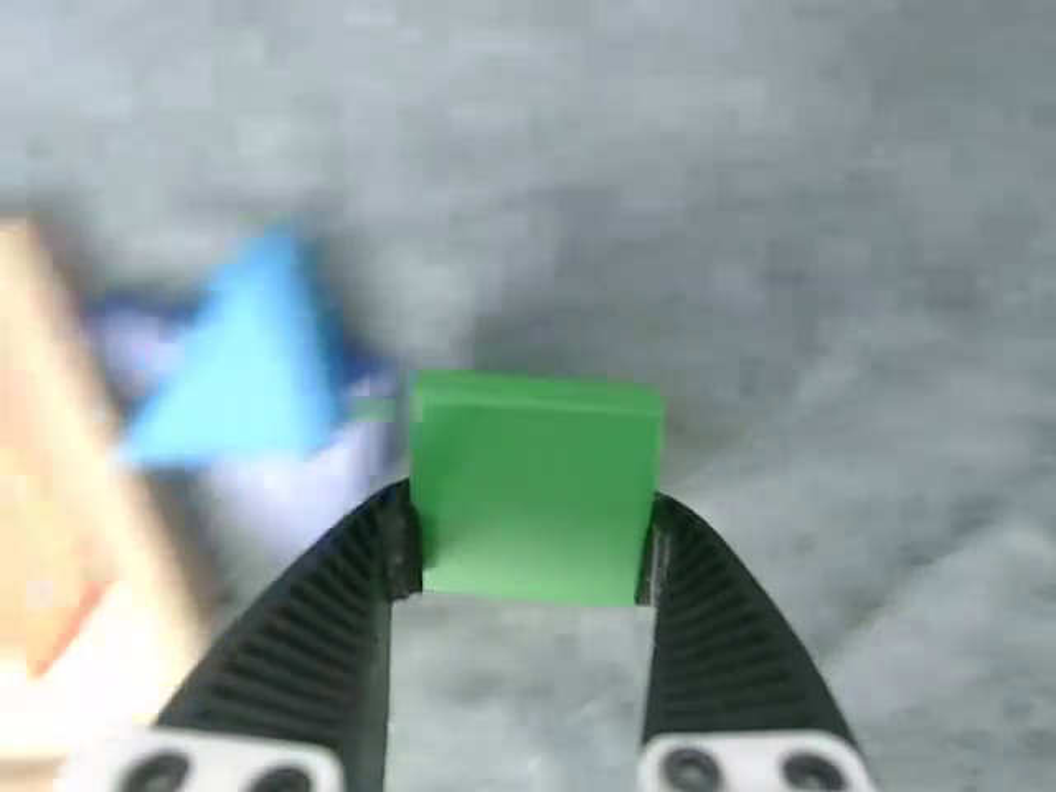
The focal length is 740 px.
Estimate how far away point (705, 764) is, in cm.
7.4
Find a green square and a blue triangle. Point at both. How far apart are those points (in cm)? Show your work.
Green square: pixel (532, 479), depth: about 11.1 cm
Blue triangle: pixel (233, 372), depth: about 11.0 cm
Gap across the image: about 4.7 cm
Depth gap = 11.1 - 11.0 = 0.1 cm
Distance = sqrt(gap across the image^2 + depth gap^2) = sqrt(4.7^2 + 0.1^2) = 4.7 cm
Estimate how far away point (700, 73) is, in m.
0.107
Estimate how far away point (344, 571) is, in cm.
10.1
